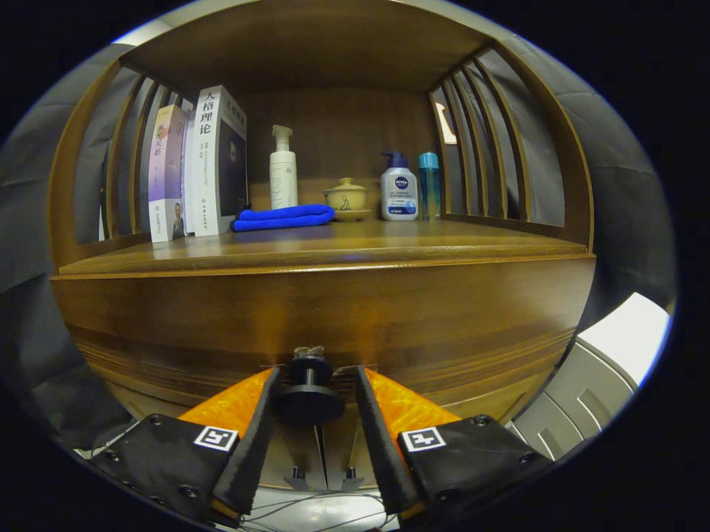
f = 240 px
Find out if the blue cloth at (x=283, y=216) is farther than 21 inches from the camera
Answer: No.
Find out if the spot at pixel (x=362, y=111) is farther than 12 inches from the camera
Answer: Yes.
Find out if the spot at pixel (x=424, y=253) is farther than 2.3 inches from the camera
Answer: Yes.
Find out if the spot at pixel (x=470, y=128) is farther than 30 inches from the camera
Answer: No.
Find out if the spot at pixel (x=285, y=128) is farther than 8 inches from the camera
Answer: Yes.
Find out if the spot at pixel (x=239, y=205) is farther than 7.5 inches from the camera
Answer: Yes.
